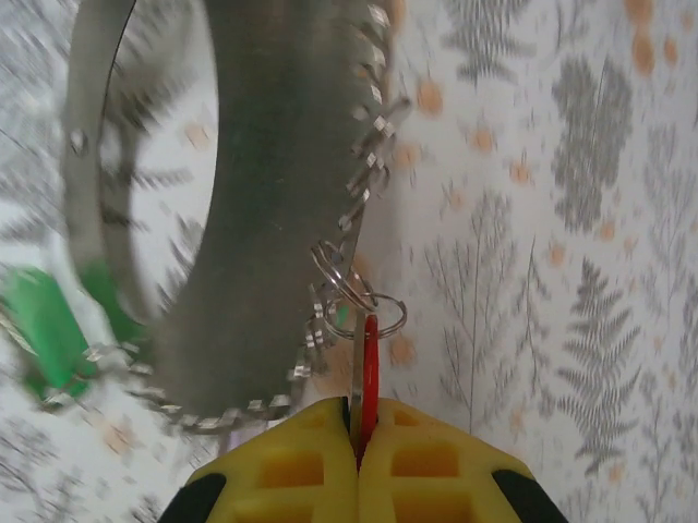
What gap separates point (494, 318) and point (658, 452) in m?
0.222

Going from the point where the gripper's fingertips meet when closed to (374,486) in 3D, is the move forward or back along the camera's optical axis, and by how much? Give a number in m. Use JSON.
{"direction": "back", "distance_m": 0.034}

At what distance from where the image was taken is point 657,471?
345 mm

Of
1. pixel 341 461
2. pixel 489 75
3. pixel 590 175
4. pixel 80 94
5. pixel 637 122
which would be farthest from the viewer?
pixel 637 122

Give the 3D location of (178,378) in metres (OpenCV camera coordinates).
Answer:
(-0.073, 0.049, 0.177)

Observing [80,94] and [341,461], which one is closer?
[341,461]

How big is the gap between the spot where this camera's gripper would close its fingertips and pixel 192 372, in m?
0.110

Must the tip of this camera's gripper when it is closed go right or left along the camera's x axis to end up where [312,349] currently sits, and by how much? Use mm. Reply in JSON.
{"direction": "left", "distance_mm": 20}

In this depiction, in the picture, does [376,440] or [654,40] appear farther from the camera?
[654,40]

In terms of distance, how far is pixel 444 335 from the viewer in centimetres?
24.2

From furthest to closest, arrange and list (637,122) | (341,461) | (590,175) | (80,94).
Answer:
1. (637,122)
2. (590,175)
3. (80,94)
4. (341,461)

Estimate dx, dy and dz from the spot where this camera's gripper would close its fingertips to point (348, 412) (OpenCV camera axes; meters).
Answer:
(-0.002, -0.007, -0.012)

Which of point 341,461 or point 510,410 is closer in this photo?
point 341,461

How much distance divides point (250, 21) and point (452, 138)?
12.1 cm

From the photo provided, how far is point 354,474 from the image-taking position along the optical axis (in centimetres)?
6.2

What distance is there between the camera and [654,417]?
34.2 centimetres

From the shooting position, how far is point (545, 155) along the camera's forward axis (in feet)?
0.909

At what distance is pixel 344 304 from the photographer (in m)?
0.208

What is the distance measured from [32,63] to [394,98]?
156 mm

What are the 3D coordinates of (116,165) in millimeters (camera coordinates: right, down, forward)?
(-93, -38, 167)

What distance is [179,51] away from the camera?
0.176 metres

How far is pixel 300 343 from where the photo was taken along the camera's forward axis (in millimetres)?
198

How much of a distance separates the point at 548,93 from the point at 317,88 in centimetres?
16.7

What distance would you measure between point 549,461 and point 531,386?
0.189 ft

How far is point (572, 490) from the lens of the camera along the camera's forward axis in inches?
11.69

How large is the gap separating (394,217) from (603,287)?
18.6 cm

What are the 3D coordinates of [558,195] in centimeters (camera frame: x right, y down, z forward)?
(13.8, -4.4, 28.4)
